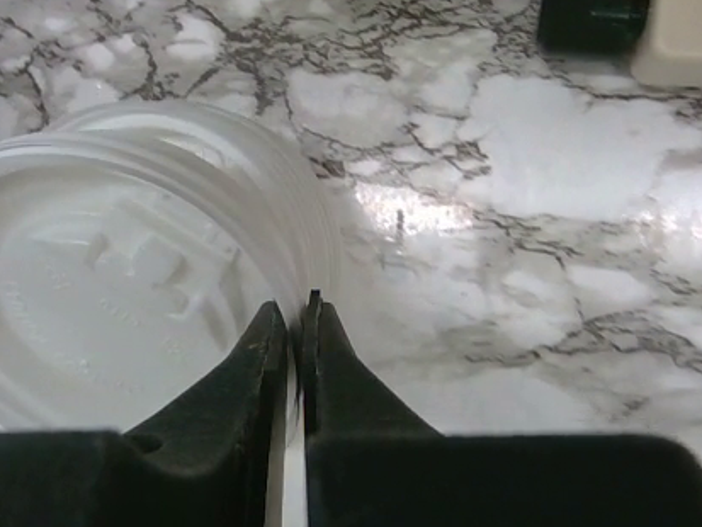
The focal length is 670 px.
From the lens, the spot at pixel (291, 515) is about 116 millimetres away.
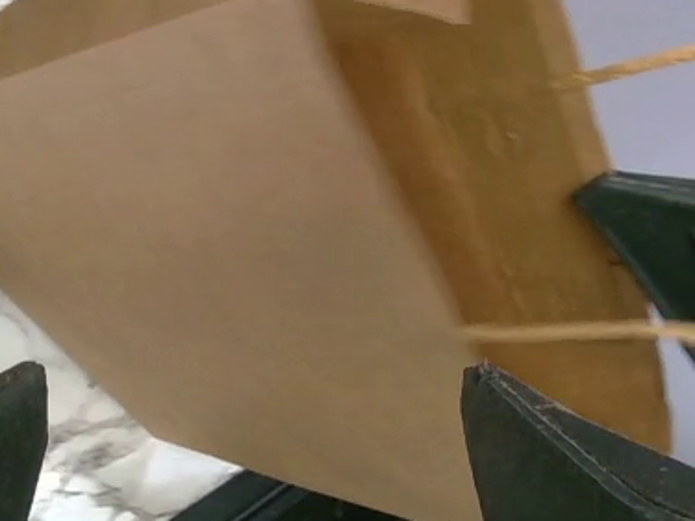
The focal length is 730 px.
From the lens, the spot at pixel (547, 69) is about 229 millimetres away.
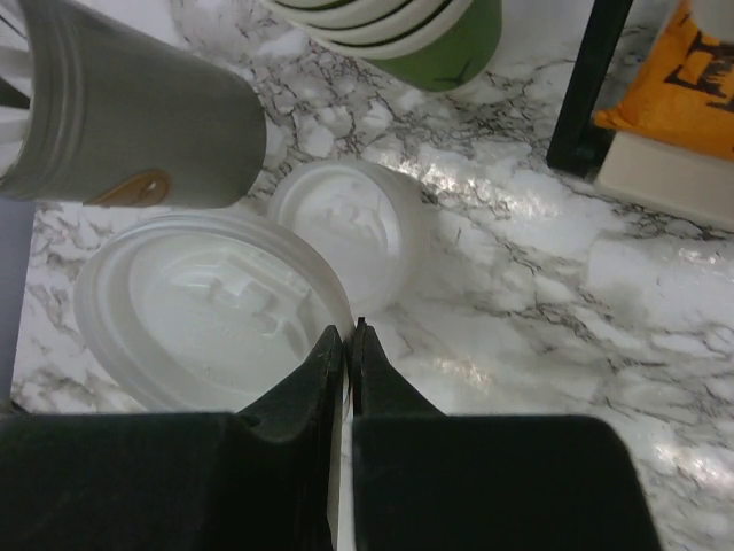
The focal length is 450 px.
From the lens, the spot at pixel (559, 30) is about 243 millimetres away.
